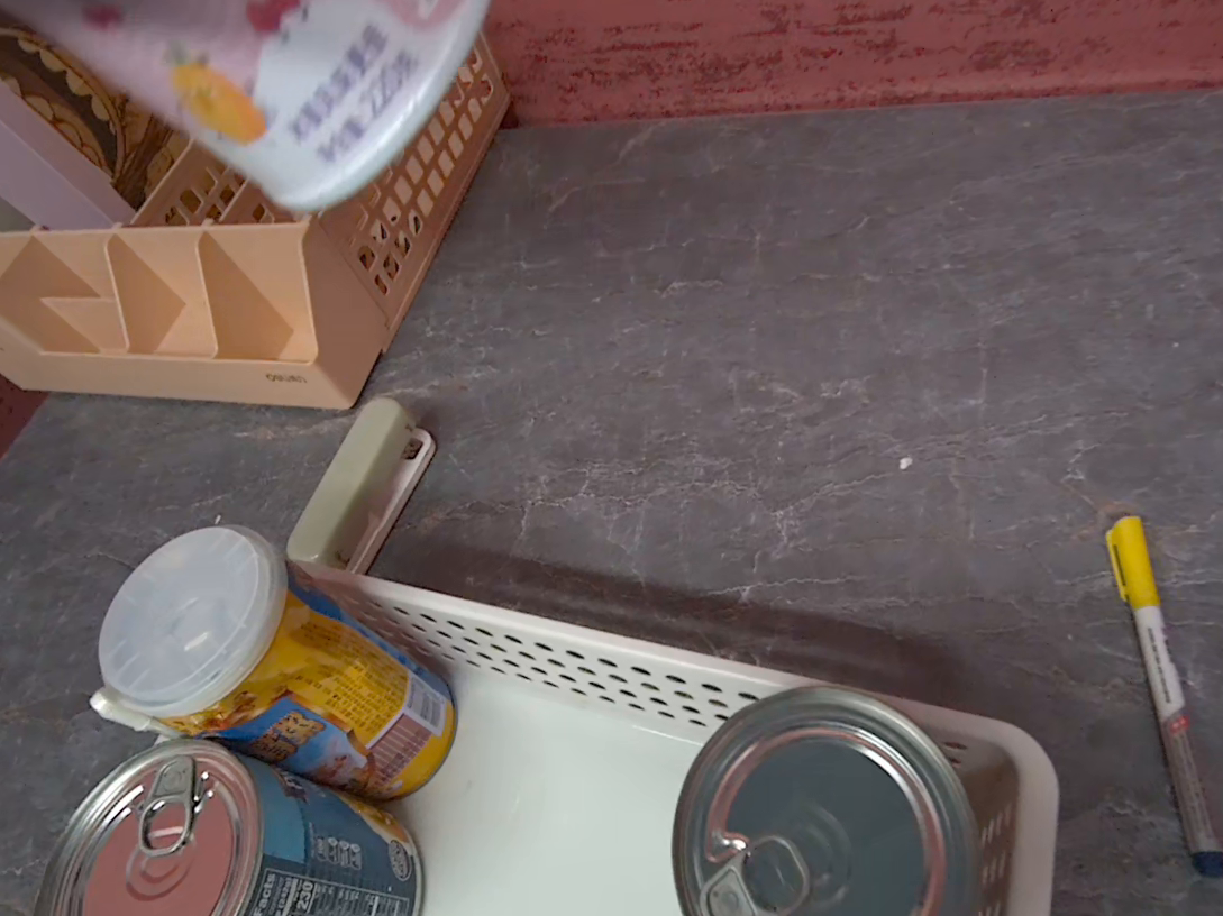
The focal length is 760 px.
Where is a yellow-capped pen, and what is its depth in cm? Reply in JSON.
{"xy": [1130, 549], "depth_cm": 33.7}
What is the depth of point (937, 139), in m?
0.504
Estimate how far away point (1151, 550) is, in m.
0.344
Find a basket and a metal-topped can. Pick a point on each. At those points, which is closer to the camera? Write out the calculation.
Basket: pixel (231, 302), depth ~ 50.3 cm
Metal-topped can: pixel (822, 844), depth ~ 21.6 cm
Comparison: 21.6 < 50.3
Closer to the camera: metal-topped can
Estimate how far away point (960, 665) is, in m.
0.340
